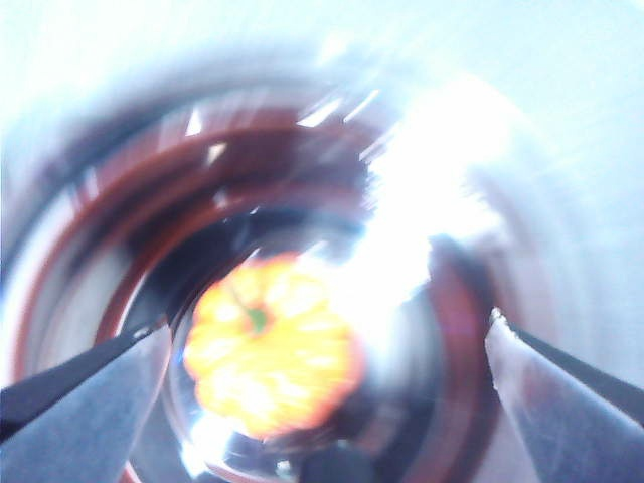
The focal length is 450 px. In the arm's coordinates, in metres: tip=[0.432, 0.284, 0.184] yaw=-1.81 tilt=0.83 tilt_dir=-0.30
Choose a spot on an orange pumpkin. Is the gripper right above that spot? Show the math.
Orange pumpkin: at (270, 348)
Where the gripper would land: (318, 367)
Offset right in the picture ~ -0.019 m
Offset up in the picture ~ 0.007 m
Picture right, in the arm's axes = (cos(yaw), sin(yaw)) = (cos(-1.81), sin(-1.81)) = (-0.237, -0.972)
Picture up, in the arm's axes = (-sin(yaw), cos(yaw)) = (0.972, -0.237)
Move = offset right * picture right + offset up * picture up = -0.019 * (-0.237, -0.972) + 0.007 * (0.972, -0.237) = (0.011, 0.017) m
Target = tip + move = (0.432, 0.284) + (0.011, 0.017) = (0.443, 0.301) m
Distance to move = sqrt(0.011**2 + 0.017**2) = 0.02025 m
Lined up (within 0.02 m)? 0.02025 >= 0.02, so no
